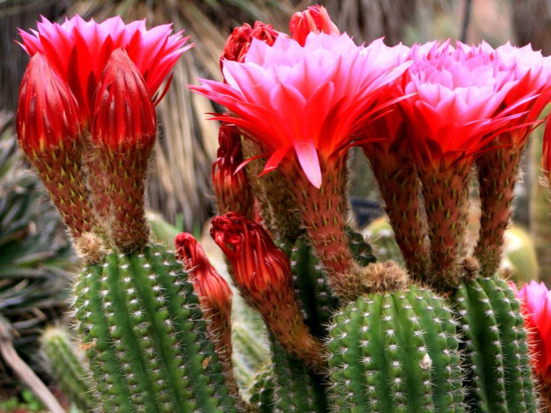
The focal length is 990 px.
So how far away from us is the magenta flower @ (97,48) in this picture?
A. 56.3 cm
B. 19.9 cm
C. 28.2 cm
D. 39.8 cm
A. 56.3 cm
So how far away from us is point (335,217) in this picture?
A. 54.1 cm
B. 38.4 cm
A. 54.1 cm
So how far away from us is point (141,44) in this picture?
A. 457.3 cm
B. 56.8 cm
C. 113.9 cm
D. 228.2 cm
B. 56.8 cm
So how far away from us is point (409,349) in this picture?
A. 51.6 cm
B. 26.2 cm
A. 51.6 cm
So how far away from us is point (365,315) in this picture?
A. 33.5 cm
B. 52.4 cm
B. 52.4 cm
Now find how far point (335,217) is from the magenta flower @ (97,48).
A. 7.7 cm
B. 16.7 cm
B. 16.7 cm
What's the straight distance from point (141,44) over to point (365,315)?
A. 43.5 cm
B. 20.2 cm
B. 20.2 cm
